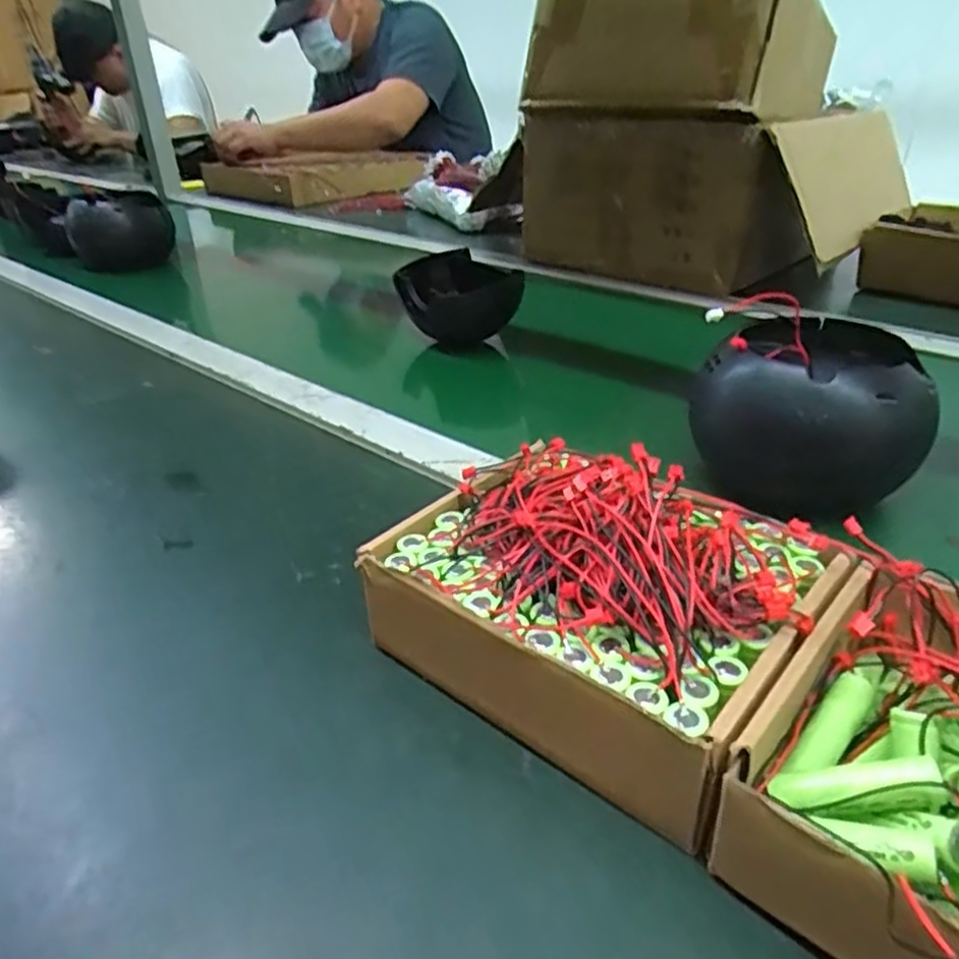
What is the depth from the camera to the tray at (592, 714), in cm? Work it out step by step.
Edges: (356, 549), (743, 727)
Real size across the view ≈ 18.3 cm
Size in the image = sqrt((743 - 356)^2 + (727 - 549)^2) = 426 px
Focal length ≈ 720 px
Distance from the camera = focal length * real size / size in the image = 720 * 18.3 / 426 = 30.9 cm
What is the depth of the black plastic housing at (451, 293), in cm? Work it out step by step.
Edges: (393, 283), (525, 283)
Real size across the view ≈ 12.9 cm
Size in the image = 525 - 393 = 132 px
Distance from the camera = focal length * real size / size in the image = 720 * 12.9 / 132 = 70.4 cm
